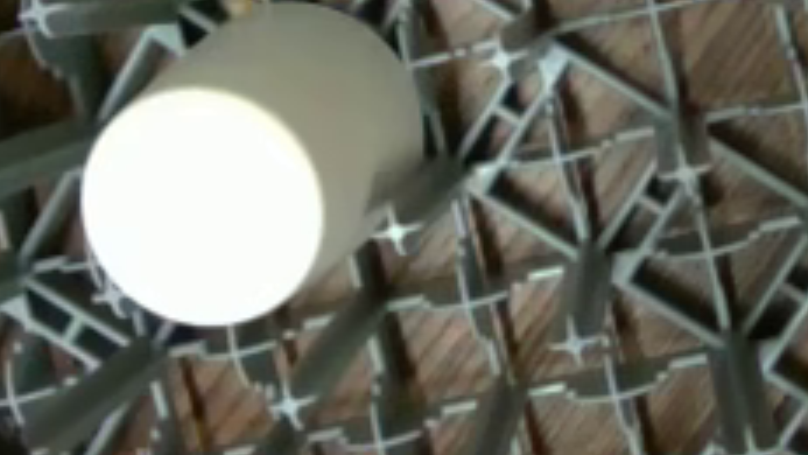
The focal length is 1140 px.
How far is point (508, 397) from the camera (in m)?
0.363
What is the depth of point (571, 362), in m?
0.370
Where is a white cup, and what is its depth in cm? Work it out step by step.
Position in the image: (250, 159)
Edges: (166, 71), (337, 260)
Size in pixels = √((337 - 166)² + (260 - 71)²) = 255 px
True size ≈ 5.9 cm
Depth = focal length × true size / size in pixels = 1140 × 5.9 / 255 = 26.4 cm
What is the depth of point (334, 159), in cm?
27.0
